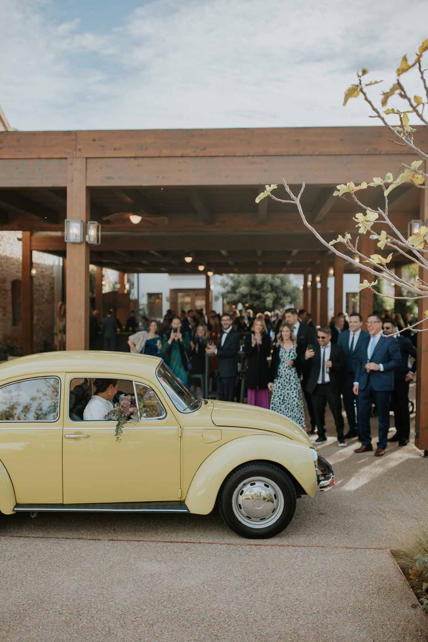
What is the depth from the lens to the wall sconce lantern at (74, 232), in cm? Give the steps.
Edges: (74, 219), (74, 243)
Real size parallel to the image plane ≈ 34.1 cm
Size in the image = 243 − 219 = 24 px
Focal length ≈ 520 px
Distance = focal length × real size / size in the image = 520 × 34.1 / 24 = 738.8 cm
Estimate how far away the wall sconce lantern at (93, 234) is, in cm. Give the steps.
Edges: (93, 221), (92, 245)
Real size parallel to the image plane ≈ 34.1 cm
Size in the image = √((93 − 92)² + (245 − 221)²) = 24 px
Distance = focal length × real size / size in the image = 520 × 34.1 / 24 = 738.8 cm
